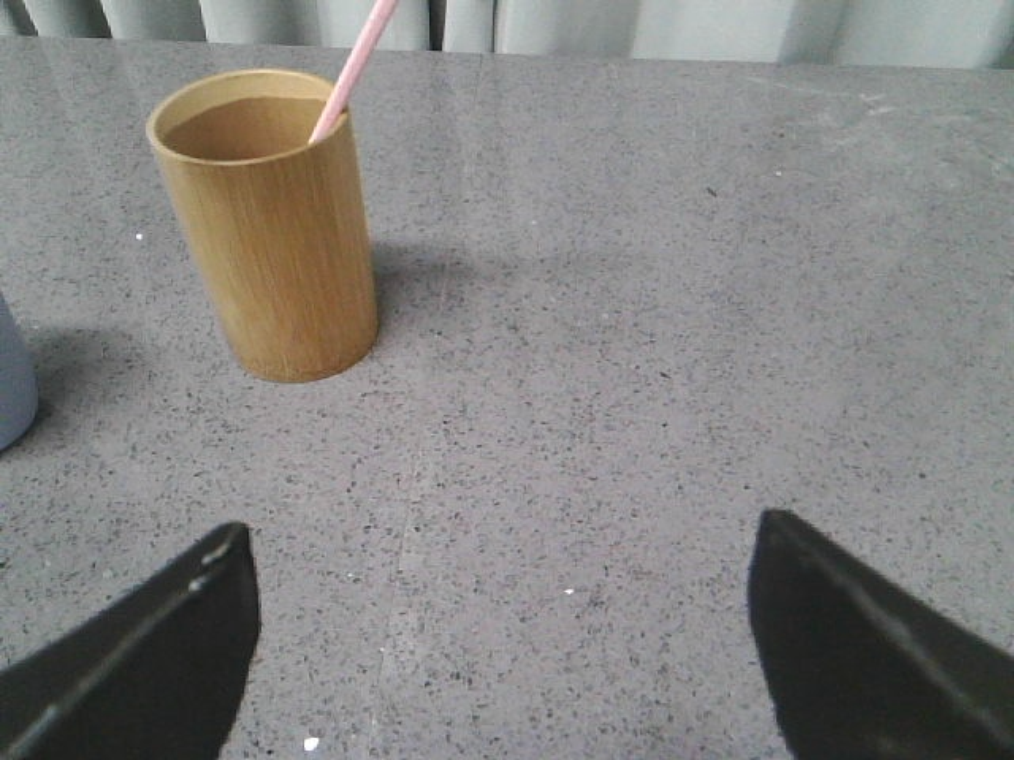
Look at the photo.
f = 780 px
Input: how wide would u say the bamboo holder is
I need it in cm. Answer in JSON.
Output: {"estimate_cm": 7.8}
Input: Range to the bamboo holder (cm)? Answer in JSON.
Output: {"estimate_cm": 31.3}
Input: Okay, and how long is the bamboo holder (cm)? Answer in JSON.
Output: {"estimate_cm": 14.6}
